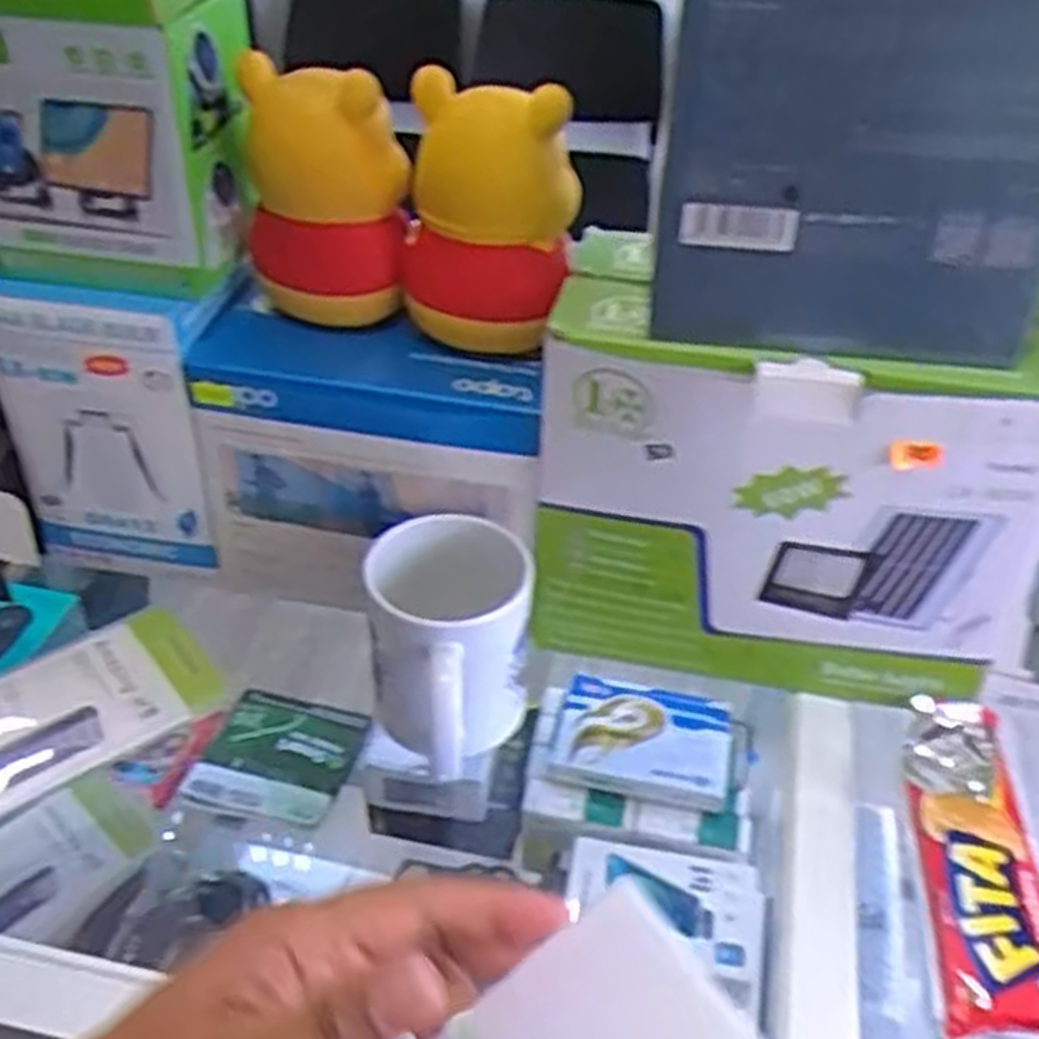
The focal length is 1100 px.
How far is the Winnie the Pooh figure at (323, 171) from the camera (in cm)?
54.8
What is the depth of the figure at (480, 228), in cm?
53.7
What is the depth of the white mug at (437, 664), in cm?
55.2
